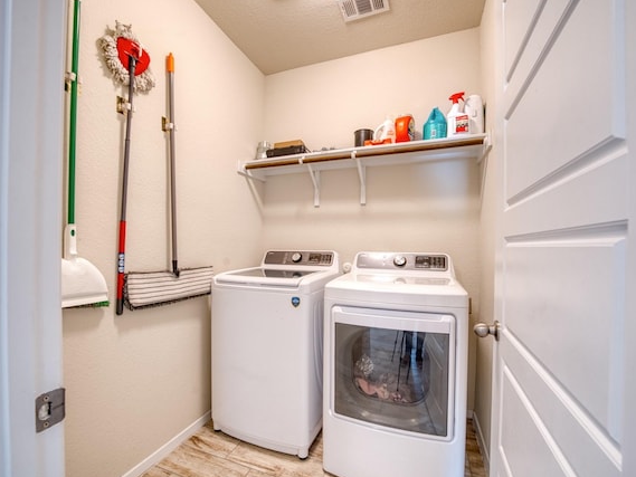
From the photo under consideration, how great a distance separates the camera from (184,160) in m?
1.68

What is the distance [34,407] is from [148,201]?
1.25 m

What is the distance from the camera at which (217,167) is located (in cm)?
193

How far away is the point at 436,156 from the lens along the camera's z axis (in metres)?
1.90

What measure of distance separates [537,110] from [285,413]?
169 centimetres

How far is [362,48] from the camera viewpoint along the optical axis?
84.8 inches

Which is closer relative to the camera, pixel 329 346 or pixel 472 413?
pixel 329 346

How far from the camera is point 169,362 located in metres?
1.53

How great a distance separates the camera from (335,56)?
7.38 ft

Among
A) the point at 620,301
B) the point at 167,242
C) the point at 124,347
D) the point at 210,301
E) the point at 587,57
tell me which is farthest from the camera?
the point at 210,301

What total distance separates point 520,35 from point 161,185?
5.41 feet

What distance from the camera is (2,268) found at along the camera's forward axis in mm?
367

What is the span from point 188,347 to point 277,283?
74 cm

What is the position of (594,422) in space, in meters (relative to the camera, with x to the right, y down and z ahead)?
(0.42, 0.28, 0.39)

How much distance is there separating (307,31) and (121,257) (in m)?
1.94

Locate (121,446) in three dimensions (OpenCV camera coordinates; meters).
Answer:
(-0.96, 1.02, 1.27)

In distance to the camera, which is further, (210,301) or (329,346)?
(210,301)

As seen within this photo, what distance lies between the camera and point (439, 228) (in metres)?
1.94

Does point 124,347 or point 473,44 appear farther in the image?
point 473,44

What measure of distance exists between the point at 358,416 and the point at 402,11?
2462 millimetres

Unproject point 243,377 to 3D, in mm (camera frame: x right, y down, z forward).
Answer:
(-446, 834, 1568)

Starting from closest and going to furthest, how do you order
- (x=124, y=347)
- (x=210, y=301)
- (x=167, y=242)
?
1. (x=124, y=347)
2. (x=167, y=242)
3. (x=210, y=301)

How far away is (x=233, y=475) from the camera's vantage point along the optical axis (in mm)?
1357
